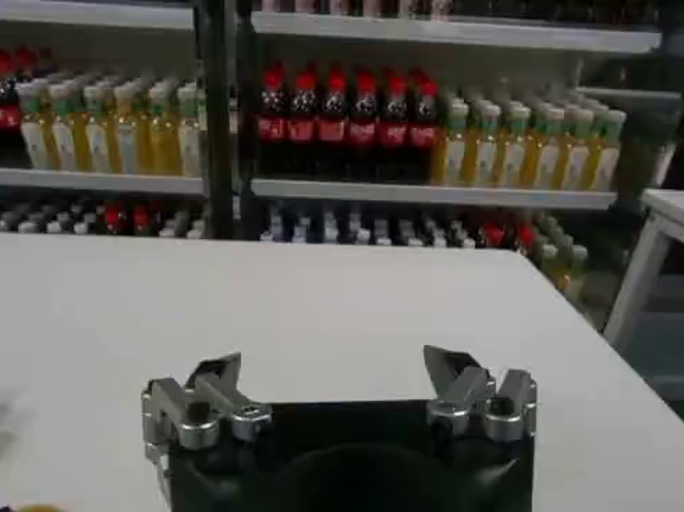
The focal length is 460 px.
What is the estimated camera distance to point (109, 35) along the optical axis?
123.1 centimetres

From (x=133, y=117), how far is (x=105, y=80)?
17.4 cm

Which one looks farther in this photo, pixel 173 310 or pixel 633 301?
pixel 633 301

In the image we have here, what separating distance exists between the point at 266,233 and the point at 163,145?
1.090 feet

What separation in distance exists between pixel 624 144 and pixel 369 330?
99.9 centimetres

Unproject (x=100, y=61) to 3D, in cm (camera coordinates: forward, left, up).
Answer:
(125.7, 67.0, 53.9)

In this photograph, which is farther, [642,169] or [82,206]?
[82,206]

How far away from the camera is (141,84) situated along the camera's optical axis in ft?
3.629

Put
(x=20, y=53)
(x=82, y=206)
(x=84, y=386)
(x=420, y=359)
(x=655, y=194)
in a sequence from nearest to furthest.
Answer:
(x=84, y=386), (x=420, y=359), (x=655, y=194), (x=20, y=53), (x=82, y=206)

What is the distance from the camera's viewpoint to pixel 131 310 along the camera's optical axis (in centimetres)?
46.4

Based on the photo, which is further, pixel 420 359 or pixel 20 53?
pixel 20 53

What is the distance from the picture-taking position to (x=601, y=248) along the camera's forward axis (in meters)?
1.224

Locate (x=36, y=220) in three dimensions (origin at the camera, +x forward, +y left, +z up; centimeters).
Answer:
(117.8, 80.4, 9.3)

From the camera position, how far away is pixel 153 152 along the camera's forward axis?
43.03 inches

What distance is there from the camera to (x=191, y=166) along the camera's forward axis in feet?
3.589

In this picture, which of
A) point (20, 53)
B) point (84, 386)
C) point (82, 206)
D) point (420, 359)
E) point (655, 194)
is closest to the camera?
point (84, 386)

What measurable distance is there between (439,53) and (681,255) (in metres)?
1.745

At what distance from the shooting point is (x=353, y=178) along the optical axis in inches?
44.35

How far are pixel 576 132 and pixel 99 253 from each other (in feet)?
3.467

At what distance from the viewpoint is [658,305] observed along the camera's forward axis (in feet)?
6.911

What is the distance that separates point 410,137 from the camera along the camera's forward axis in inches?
43.34

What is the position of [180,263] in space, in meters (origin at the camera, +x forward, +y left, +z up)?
(0.563, 0.200, -0.010)

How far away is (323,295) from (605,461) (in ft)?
0.985
